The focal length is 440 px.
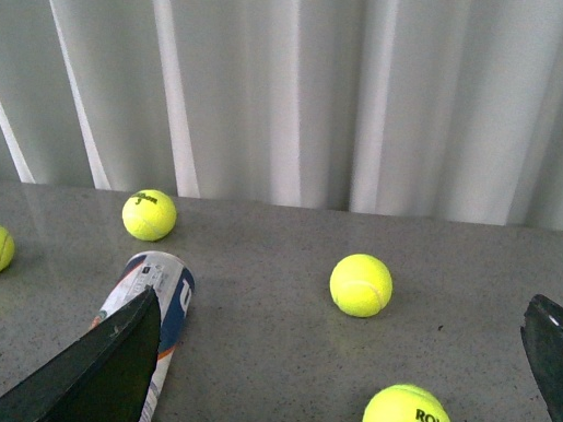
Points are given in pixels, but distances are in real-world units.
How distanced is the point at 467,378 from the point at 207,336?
0.861 ft

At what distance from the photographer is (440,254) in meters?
0.582

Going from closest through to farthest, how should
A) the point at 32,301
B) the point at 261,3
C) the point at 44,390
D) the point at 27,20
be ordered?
the point at 44,390, the point at 32,301, the point at 261,3, the point at 27,20

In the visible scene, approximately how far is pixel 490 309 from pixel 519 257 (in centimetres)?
13.0

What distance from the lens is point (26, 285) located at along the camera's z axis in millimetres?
529

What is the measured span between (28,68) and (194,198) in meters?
0.306

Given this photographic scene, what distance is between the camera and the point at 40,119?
2.288ft

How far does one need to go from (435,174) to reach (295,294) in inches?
12.04

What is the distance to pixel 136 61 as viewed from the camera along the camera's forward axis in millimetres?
635

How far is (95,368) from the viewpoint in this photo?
0.249 ft

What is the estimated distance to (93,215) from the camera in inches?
26.08

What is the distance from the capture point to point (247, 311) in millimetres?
491

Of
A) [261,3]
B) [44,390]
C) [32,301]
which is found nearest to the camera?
[44,390]

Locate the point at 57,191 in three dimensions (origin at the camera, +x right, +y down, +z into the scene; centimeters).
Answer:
(-36.7, -3.1, 72.5)

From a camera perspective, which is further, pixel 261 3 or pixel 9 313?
pixel 261 3

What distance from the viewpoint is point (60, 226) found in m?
0.637

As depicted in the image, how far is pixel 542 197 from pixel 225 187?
1.641 feet

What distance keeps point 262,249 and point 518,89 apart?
0.390m

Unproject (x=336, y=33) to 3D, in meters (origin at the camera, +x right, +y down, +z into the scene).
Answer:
(0.071, -0.229, 0.555)

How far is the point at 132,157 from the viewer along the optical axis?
0.720 m

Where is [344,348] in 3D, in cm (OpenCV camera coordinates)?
(6.5, 14.0, 44.4)

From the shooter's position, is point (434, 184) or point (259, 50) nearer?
point (259, 50)

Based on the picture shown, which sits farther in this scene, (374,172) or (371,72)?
(374,172)
